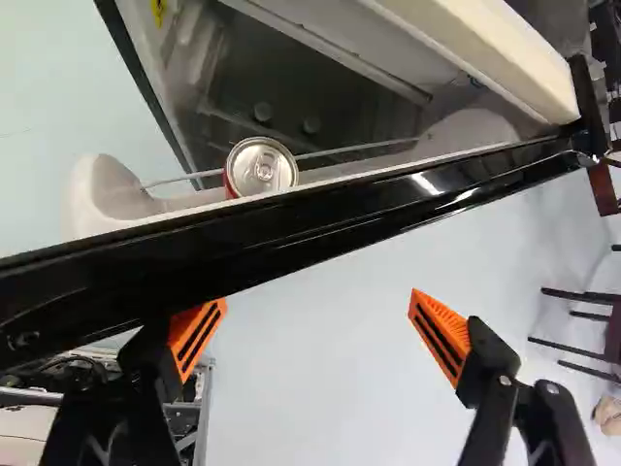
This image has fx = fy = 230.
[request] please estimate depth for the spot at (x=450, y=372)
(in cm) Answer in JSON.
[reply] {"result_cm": 12.6}
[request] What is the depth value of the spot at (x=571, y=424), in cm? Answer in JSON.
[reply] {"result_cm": 8.2}
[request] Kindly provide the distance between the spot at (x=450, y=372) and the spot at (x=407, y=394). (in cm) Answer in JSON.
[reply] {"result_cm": 119.8}
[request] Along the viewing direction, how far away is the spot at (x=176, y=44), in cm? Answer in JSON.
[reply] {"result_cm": 27.9}
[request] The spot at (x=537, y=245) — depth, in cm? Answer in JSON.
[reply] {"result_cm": 151.5}
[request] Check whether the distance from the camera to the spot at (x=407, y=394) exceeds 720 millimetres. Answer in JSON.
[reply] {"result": true}
